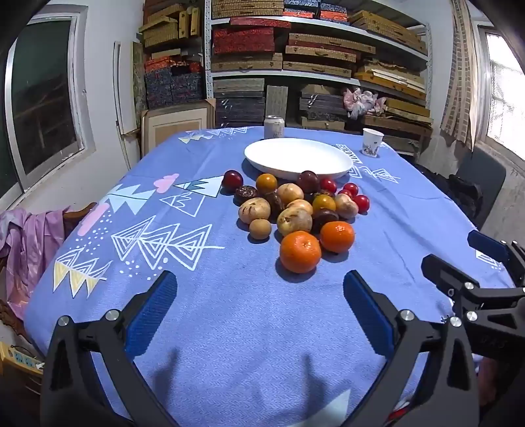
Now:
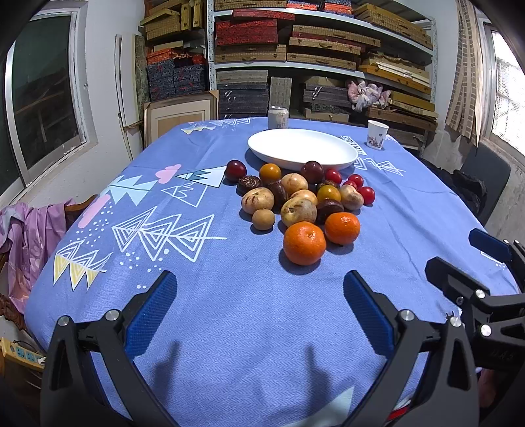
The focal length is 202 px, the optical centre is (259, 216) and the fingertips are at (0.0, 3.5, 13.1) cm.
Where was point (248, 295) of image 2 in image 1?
[245, 302]
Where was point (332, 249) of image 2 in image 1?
[328, 257]
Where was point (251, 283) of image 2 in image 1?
[249, 291]
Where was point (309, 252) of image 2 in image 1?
[305, 260]
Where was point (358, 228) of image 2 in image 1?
[352, 236]
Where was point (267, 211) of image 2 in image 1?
[264, 221]
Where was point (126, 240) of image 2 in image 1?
[126, 248]
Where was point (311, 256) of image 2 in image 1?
[307, 264]
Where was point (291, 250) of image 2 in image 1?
[288, 259]
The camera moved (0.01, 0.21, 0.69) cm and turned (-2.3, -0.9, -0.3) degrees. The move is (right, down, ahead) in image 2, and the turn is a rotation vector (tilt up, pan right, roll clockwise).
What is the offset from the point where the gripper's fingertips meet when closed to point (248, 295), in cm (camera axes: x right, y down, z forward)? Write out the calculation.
Same point in image 1: (245, 302)
Lens distortion: small
With the camera's turn undone = (245, 302) rotated by (2.3, 0.9, 0.3) degrees = (248, 292)
Disparity in y = 292 − 295 = -3 px, too small to triangulate
Depth by eye ≈ 19.0 cm
Right of the camera ≈ -1.1 cm
Down from the camera ≈ 7.8 cm
From the fingertips = (right, down, depth) − fingertips = (-1.1, 7.8, 19.0) − (0.0, 3.5, 13.1) = (-1.1, 4.3, 5.9) cm
Between the fingers? no
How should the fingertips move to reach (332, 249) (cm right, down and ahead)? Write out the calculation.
Same point in image 1: (328, 257)
Lens distortion: small
With the camera's turn undone = (328, 257) rotated by (2.3, 0.9, 0.3) degrees = (331, 249)
Disparity in x = 331 − 332 = -1 px, too small to triangulate
Depth by eye ≈ 23.5 cm
Right of the camera ≈ 9.1 cm
Down from the camera ≈ 4.1 cm
From the fingertips = (right, down, depth) − fingertips = (9.1, 4.1, 23.5) − (0.0, 3.5, 13.1) = (9.1, 0.6, 10.4) cm
Between the fingers? no
